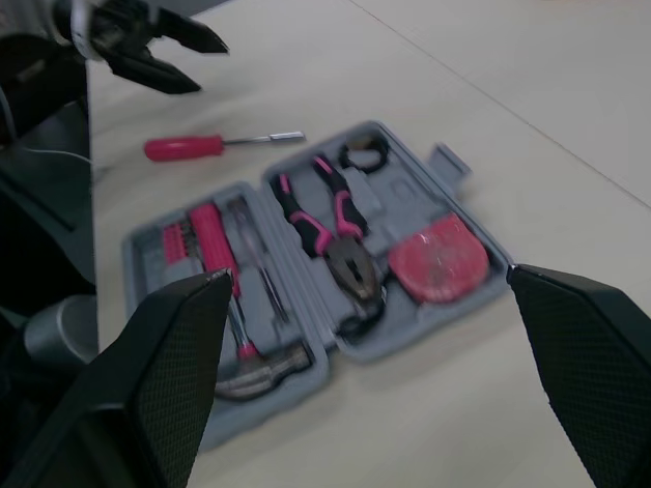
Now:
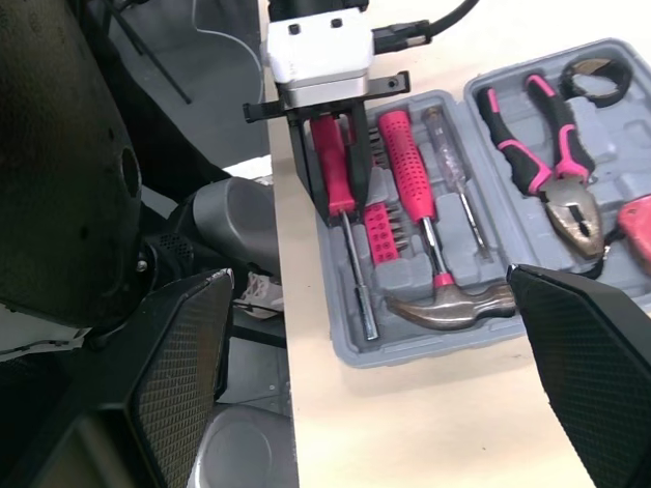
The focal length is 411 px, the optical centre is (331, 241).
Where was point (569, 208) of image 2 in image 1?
[346, 262]
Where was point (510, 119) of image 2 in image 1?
[300, 196]
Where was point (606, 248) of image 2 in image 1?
[383, 289]
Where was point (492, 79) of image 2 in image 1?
[282, 164]
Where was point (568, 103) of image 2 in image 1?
[341, 174]
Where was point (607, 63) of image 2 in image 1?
[370, 139]
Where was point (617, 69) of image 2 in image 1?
[377, 142]
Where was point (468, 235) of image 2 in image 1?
[266, 304]
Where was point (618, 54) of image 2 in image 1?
[376, 131]
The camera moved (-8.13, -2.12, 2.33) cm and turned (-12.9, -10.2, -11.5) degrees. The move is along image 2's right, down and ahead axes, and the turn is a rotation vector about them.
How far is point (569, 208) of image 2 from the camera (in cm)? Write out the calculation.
Same point in image 1: (346, 262)
Lens distortion: small
Without the rotation = (346, 262) rotated by (12.9, 10.2, 11.5) degrees = (426, 179)
Shift in x = 426 - 569 = -143 px
Pixels from centre = 426 - 331 = 95 px
Depth = (focal length * move right - pixels from centre * move ahead) / shift = (411 * (-8.13) - 95 * 2.33) / (-143) = (-3341.43 - 221.35) / (-143) = -3562.78 / (-143) = 24.9 cm
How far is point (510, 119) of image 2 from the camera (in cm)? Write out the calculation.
Same point in image 1: (300, 196)
Lens distortion: small
Without the rotation = (300, 196) rotated by (12.9, 10.2, 11.5) degrees = (393, 100)
Shift in x = 393 - 510 = -117 px
Pixels from centre = 393 - 331 = 62 px
Depth = (focal length * move right - pixels from centre * move ahead) / shift = (411 * (-8.13) - 62 * 2.33) / (-117) = (-3341.43 - 144.46) / (-117) = -3485.89 / (-117) = 29.8 cm
